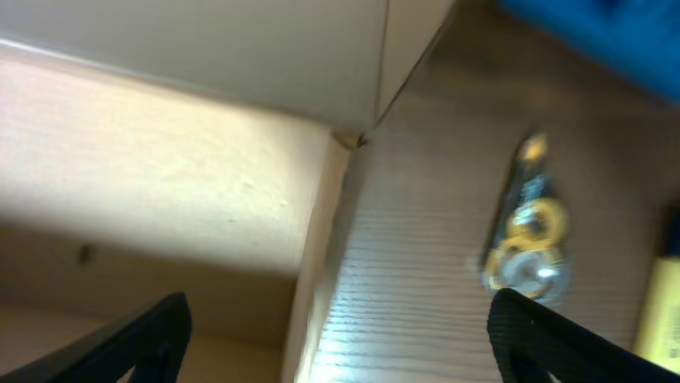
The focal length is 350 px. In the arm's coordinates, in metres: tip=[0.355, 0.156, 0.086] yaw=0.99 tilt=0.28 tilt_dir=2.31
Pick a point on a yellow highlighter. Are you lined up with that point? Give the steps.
Yellow highlighter: at (657, 342)
Spot straight below the gripper: (325, 224)
Error right in the picture ≈ 0.204 m
Error up in the picture ≈ -0.076 m
Picture right, in the arm's axes = (cos(yaw), sin(yaw)) = (cos(0.99), sin(0.99)) = (0.549, 0.836)
Picture up, in the arm's axes = (-sin(yaw), cos(yaw)) = (-0.836, 0.549)
Move = error right × picture right + error up × picture up = 0.204 × (0.549, 0.836) + (-0.076) × (-0.836, 0.549) = (0.176, 0.129) m
Target = tip + move = (0.355, 0.156) + (0.176, 0.129) = (0.531, 0.285) m
Distance to move = √(0.176² + 0.129²) = 0.218 m
Lined up (within 0.02 m)? 0.218 ≥ 0.02, so no
